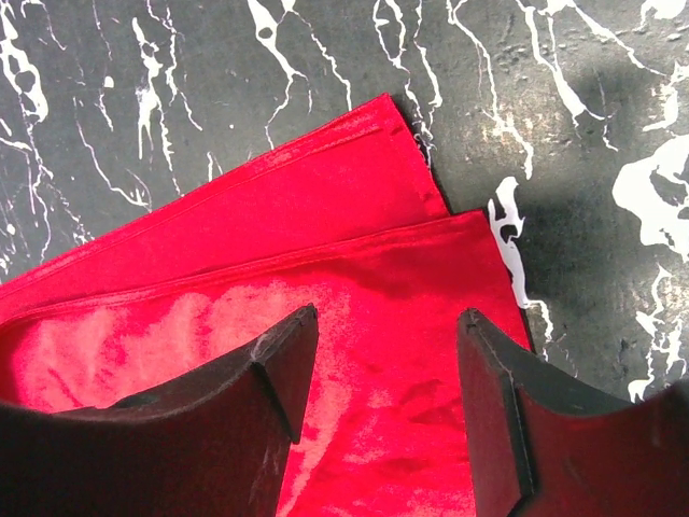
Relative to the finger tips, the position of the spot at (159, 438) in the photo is lower.
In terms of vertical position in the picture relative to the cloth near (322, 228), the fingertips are further down.
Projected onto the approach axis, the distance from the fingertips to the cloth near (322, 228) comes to 6.4 centimeters.
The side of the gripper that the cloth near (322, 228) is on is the left.
